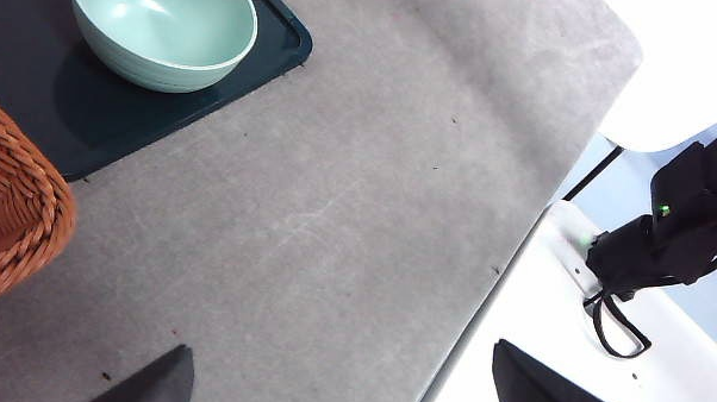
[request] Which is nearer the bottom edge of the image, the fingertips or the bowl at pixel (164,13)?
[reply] The fingertips.
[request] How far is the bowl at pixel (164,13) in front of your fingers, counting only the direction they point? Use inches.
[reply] Approximately 13 in.
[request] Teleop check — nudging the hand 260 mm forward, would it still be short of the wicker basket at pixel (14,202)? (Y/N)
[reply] N.
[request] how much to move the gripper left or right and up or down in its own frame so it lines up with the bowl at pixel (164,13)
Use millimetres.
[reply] 138 mm to the left and 79 mm up.
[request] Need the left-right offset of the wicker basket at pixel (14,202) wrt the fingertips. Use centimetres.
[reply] 16 cm to the left.
